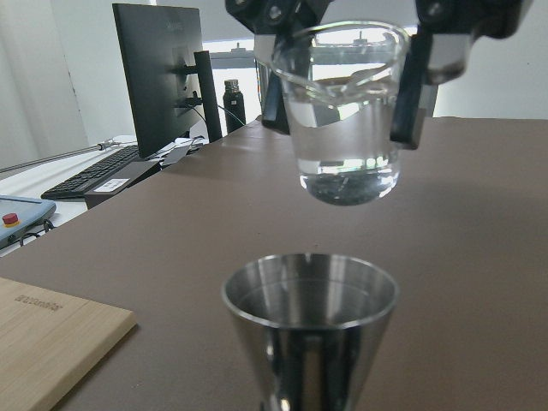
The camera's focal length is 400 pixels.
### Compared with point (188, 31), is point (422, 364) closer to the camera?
yes

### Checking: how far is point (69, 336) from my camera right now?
~0.402 metres

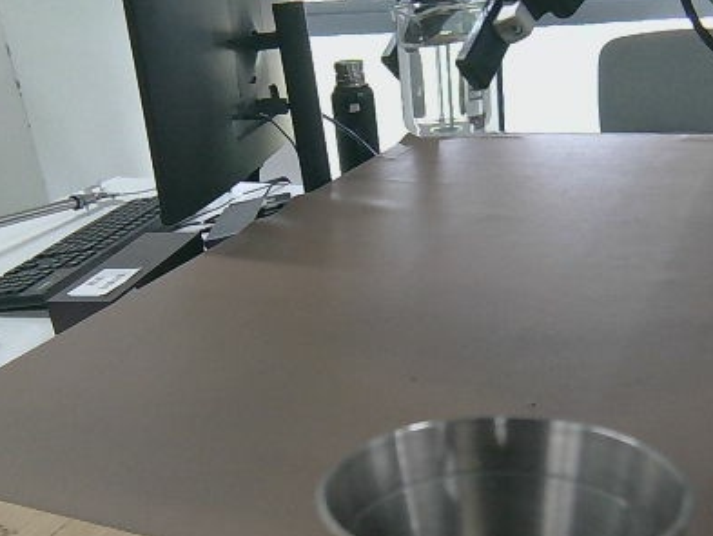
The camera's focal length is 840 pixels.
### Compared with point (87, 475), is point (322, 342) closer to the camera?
no

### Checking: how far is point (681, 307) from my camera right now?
~0.675 metres

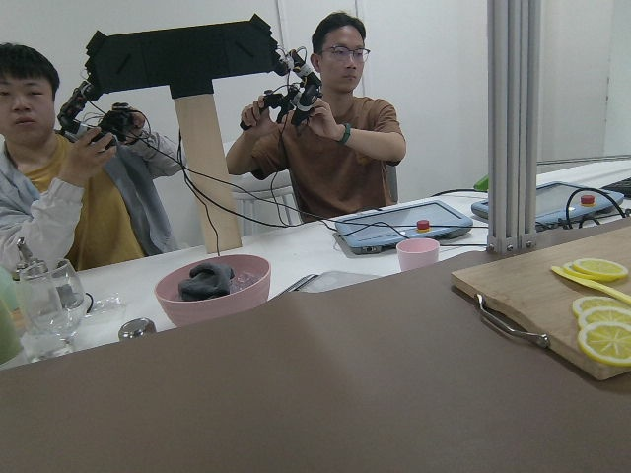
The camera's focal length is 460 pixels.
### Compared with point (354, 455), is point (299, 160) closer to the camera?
no

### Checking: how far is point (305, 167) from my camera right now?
~1.662 metres

